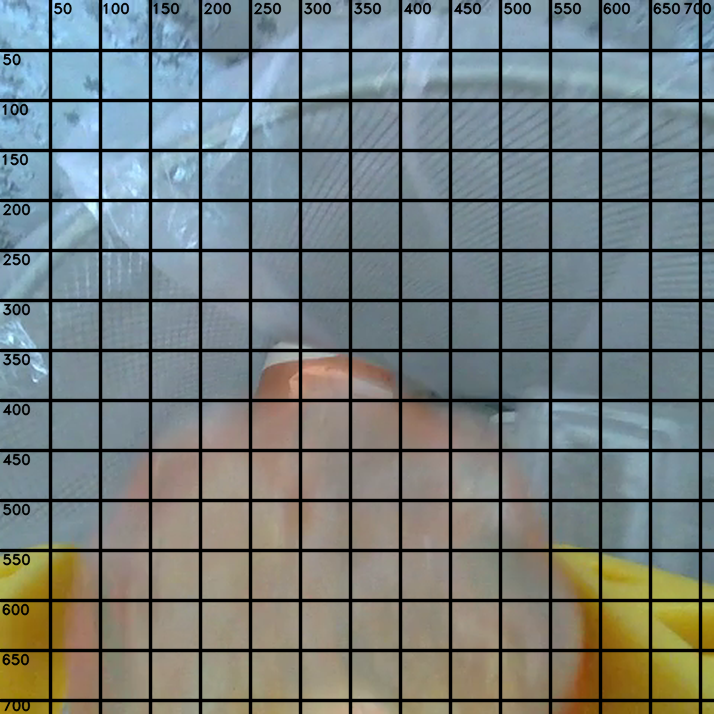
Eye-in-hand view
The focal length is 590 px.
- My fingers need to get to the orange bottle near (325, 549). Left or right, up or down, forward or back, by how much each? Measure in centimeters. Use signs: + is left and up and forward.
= (-0.2, +2.0, -1.4)
